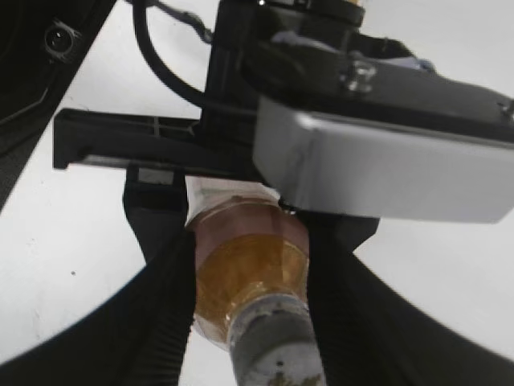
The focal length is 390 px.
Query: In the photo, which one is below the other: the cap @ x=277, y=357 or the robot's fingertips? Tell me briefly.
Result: The cap @ x=277, y=357 appears below the robot's fingertips in the photo.
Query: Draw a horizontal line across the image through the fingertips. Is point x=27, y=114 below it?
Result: No.
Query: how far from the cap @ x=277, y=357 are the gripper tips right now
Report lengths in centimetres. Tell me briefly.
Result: The cap @ x=277, y=357 lies roughly 2.8 centimetres from the fingertips.
